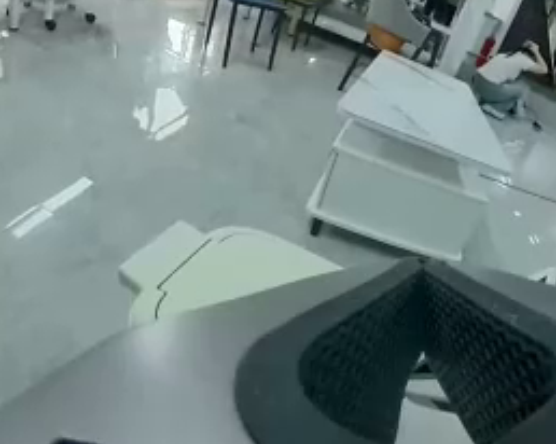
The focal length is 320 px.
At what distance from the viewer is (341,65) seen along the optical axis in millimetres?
2443

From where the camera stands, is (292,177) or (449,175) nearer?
(449,175)

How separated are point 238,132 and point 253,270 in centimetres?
105.8

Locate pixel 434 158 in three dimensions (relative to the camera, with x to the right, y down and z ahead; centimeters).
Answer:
(46.9, -17.8, 91.4)

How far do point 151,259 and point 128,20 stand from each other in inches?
90.95

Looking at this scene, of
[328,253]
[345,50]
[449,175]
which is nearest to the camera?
[449,175]

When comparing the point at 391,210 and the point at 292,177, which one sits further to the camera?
the point at 292,177

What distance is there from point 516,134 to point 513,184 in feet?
3.510

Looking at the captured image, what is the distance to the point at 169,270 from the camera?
1.335 feet

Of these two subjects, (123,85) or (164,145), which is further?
(123,85)

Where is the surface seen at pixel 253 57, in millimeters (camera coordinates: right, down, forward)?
(-229, -1083, 2112)

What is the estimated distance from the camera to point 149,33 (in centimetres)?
197.2

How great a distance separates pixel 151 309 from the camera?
0.369m

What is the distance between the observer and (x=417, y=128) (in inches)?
30.40

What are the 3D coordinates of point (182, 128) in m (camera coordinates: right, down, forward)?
(-0.390, -0.345, 1.322)

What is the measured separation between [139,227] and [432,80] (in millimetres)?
1226

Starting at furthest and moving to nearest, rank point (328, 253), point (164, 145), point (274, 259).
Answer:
point (164, 145)
point (328, 253)
point (274, 259)

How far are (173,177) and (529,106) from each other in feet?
13.095

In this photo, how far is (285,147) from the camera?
4.514 feet

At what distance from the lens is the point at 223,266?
1.396 feet

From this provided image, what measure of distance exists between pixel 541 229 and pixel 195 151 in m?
1.569

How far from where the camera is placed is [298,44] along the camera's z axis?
2611mm

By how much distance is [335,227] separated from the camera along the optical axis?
1085 mm
